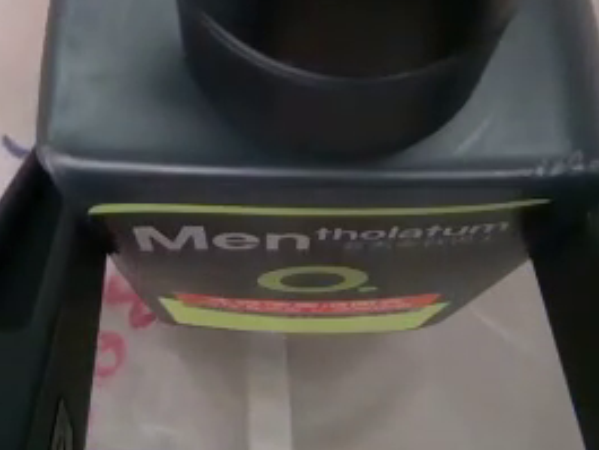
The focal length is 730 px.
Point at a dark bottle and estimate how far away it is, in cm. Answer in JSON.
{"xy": [324, 91], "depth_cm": 6.3}
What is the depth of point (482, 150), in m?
0.077
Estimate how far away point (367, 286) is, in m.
0.114
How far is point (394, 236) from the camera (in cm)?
9.3
